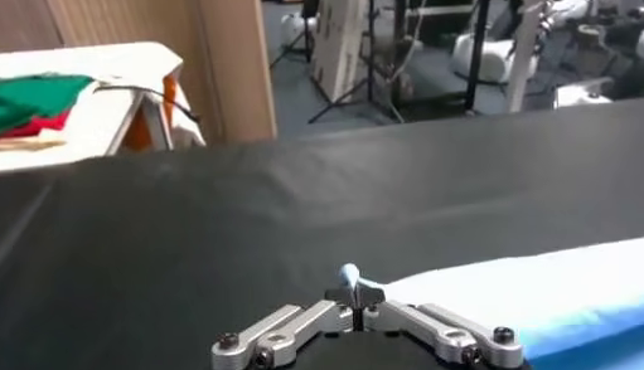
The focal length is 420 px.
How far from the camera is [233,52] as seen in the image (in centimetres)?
153.2

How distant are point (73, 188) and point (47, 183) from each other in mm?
37

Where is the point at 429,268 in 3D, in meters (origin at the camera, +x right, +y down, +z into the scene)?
(0.087, 0.068, 0.332)

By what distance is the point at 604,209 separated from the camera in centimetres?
38.3

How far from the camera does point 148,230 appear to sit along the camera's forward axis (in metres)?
0.39

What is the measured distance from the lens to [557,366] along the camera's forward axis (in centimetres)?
24.8

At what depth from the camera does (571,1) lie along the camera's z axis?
1.86 meters

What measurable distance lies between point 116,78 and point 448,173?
612 mm

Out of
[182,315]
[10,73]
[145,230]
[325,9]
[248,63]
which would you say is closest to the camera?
[182,315]

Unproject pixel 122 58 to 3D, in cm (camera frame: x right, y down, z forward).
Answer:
(-41.1, -26.1, 87.3)

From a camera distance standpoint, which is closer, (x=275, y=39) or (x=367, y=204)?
(x=367, y=204)

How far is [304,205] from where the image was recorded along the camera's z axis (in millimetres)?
409

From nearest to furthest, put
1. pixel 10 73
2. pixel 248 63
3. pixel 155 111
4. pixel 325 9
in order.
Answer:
pixel 10 73 → pixel 155 111 → pixel 248 63 → pixel 325 9

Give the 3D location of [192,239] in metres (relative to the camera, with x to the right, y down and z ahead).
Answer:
(-0.117, 0.050, 0.376)

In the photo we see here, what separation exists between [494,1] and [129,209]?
320.8cm

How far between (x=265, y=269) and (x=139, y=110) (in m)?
0.82

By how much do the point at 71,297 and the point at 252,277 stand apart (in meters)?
0.14

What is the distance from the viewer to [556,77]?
293.6 centimetres

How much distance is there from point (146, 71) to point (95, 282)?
613 mm

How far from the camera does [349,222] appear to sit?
38.5 centimetres

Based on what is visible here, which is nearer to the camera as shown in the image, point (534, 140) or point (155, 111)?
point (534, 140)

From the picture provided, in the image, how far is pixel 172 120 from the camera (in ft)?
3.54

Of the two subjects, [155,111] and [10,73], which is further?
[155,111]
